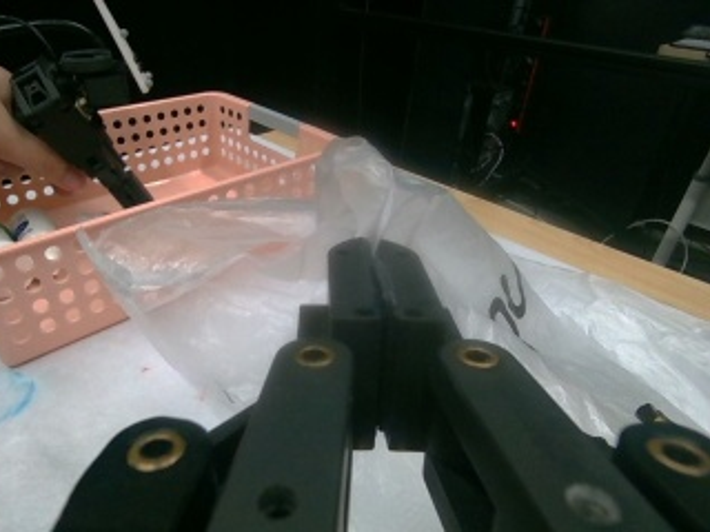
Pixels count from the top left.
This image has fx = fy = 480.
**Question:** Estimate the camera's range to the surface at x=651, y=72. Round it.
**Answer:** Looks like 35 inches.

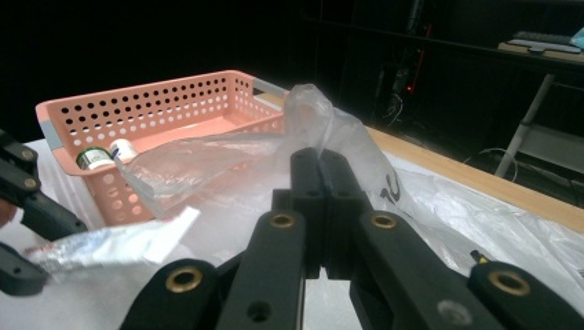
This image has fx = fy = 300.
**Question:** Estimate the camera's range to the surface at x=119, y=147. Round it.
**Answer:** Looks like 15 inches.

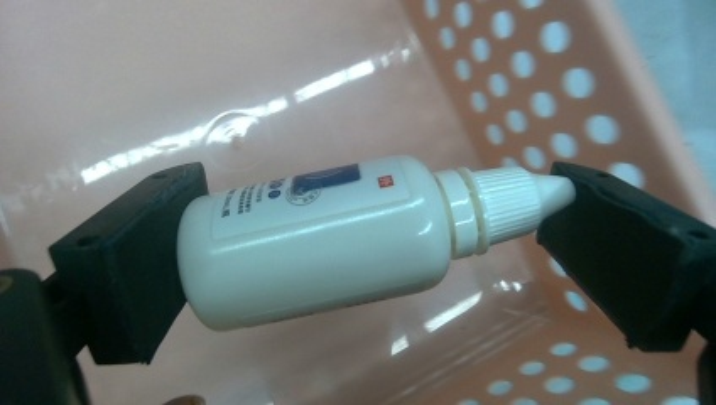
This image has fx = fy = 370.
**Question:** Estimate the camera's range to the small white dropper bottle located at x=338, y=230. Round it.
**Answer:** Looks like 3 inches.

